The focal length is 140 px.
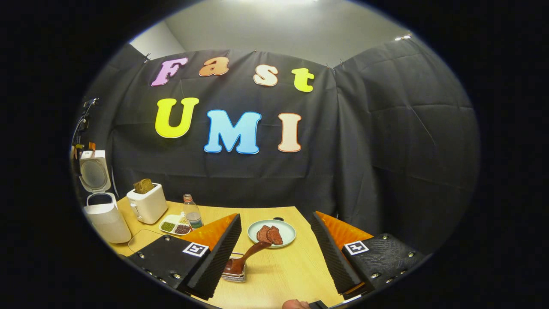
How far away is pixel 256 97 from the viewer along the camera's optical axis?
0.892 m

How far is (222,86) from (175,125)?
45.4 cm

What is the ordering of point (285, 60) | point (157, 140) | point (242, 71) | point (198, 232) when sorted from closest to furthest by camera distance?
point (198, 232)
point (157, 140)
point (242, 71)
point (285, 60)

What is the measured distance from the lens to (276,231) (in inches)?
19.69

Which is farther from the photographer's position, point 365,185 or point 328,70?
point 328,70

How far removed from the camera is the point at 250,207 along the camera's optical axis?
90.8 centimetres

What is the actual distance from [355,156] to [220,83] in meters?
1.101

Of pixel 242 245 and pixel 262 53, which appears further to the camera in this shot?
pixel 262 53

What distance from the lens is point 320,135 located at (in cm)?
100.7

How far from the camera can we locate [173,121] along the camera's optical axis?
72.1 centimetres

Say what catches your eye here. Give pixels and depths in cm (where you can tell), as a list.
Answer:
- plate (285, 227): 53.5 cm
- spoon (258, 247): 25.5 cm
- cooker (105, 216)
- table (291, 271)
- holder (235, 277)
- toaster (148, 205)

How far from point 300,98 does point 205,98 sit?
71.4 centimetres

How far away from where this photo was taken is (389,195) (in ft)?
1.781

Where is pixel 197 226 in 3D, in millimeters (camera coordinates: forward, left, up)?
(389, 286, -294)

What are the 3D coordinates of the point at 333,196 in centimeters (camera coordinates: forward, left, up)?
(87.6, -41.9, -32.1)

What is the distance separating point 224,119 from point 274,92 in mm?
430

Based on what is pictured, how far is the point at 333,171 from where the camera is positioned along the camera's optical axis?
0.916 m

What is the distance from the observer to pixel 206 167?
820 mm
